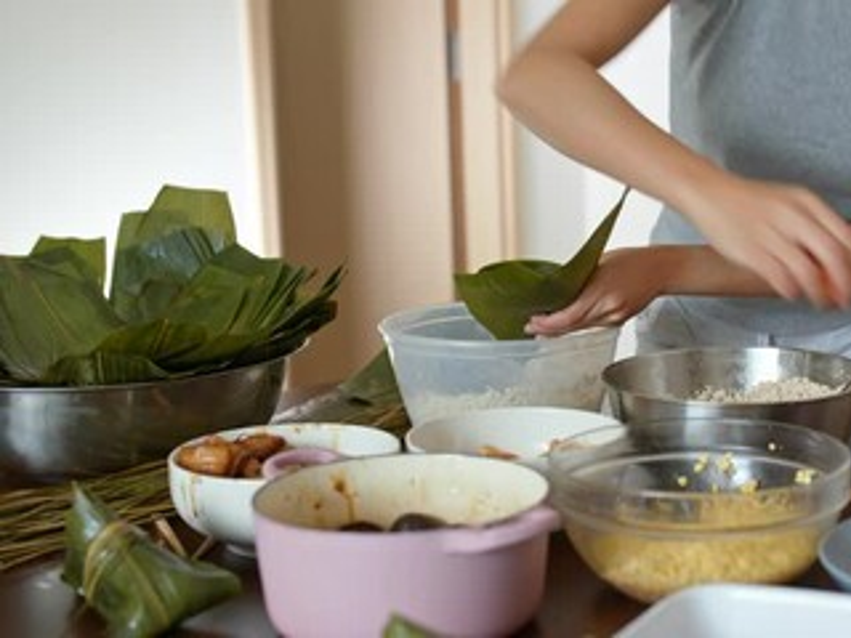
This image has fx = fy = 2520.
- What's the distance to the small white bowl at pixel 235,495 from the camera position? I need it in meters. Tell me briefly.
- I'd estimate 1.92 m.
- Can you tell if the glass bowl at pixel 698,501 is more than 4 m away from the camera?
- nope
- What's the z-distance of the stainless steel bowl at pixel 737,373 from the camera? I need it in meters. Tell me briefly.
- Its depth is about 2.27 m.
